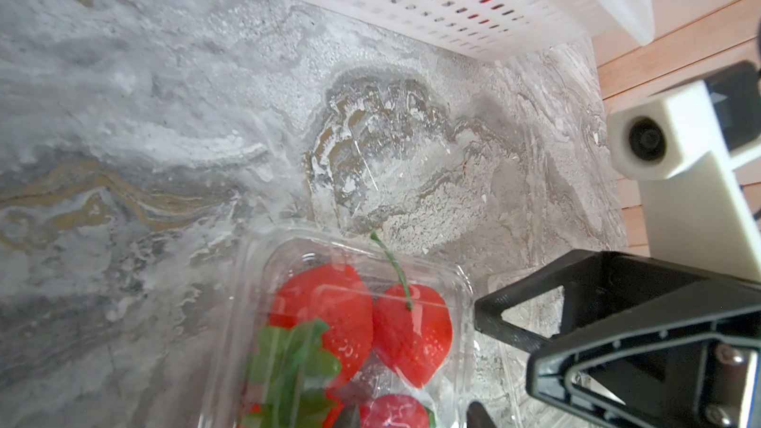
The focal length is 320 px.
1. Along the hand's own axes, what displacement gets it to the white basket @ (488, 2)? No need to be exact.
0.04 m right; 0.11 m up; 0.12 m forward
